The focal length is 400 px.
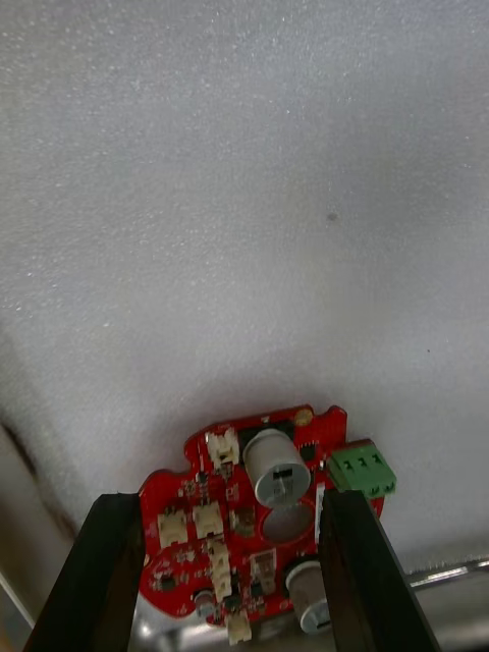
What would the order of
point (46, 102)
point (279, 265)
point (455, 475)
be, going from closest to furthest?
point (46, 102) → point (279, 265) → point (455, 475)

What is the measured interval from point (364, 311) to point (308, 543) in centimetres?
8.9

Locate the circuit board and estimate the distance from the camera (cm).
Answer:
[240,531], 13.1 cm

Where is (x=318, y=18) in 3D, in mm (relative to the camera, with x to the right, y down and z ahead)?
(20, -71, 94)

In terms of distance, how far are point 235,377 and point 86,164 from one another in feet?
0.24

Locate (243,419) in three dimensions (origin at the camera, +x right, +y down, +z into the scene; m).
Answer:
(0.003, 0.031, 0.122)

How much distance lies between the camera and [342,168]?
107mm

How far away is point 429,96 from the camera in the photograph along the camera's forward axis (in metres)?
0.10

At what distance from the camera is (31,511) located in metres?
0.12

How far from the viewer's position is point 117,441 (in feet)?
0.42

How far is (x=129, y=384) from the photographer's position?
12.1 centimetres

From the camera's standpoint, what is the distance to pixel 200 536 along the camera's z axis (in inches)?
4.81

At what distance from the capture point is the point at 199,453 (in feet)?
0.39

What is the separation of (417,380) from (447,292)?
0.101 feet

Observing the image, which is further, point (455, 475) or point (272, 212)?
point (455, 475)

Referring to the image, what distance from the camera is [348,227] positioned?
112mm

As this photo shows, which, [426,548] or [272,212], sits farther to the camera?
[426,548]
